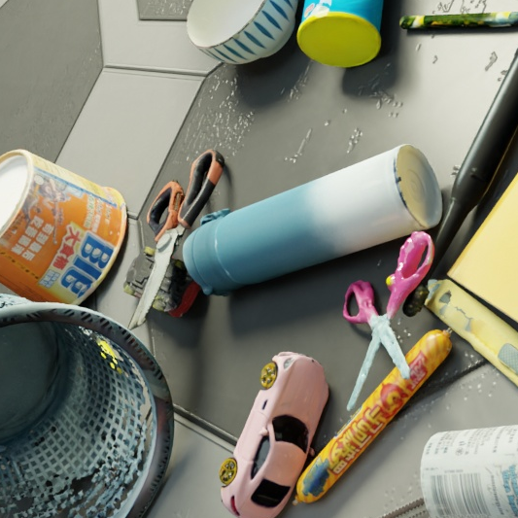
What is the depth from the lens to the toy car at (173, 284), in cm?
80.7
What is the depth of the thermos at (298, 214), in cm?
69.6
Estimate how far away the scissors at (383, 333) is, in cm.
62.0
